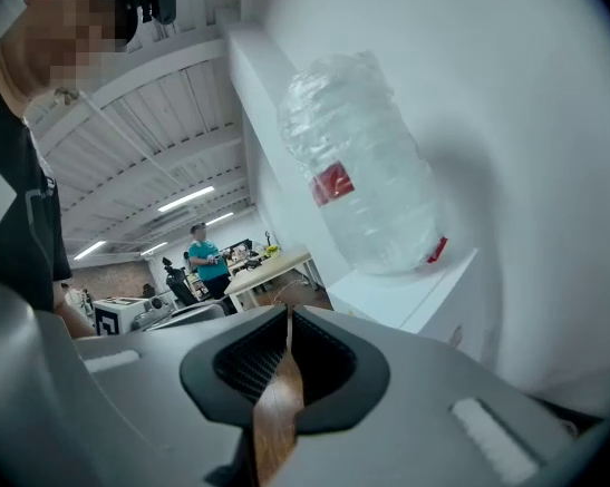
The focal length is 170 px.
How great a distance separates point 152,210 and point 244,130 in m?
3.303

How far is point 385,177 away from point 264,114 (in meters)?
0.950

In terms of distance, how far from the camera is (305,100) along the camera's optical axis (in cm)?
24.8

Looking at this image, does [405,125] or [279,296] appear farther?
[279,296]

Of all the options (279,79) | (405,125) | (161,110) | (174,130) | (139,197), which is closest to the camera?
(405,125)

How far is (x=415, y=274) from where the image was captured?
335 mm

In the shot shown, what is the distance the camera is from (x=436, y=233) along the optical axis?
0.274 m

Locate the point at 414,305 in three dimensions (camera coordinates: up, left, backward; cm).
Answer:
(-11.3, -19.3, -26.7)

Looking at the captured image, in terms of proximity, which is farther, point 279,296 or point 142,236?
point 142,236

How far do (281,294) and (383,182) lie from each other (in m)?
3.017

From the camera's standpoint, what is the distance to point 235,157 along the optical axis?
11.108 feet

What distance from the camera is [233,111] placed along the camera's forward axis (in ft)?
6.784

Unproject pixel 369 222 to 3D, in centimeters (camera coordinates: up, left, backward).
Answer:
(3.8, -12.0, -30.2)

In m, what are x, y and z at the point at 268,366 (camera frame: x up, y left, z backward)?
(-0.073, 0.021, -0.088)

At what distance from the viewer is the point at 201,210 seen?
4.200 m

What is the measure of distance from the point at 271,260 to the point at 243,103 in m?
1.800

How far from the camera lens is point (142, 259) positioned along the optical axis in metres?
3.996

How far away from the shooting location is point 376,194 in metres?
0.271

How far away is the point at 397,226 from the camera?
0.924ft

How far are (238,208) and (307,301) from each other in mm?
3428

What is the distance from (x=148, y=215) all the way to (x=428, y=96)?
5.208 metres

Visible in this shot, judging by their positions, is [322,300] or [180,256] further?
[180,256]

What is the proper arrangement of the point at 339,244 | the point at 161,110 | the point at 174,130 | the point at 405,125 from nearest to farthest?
the point at 405,125 → the point at 339,244 → the point at 161,110 → the point at 174,130
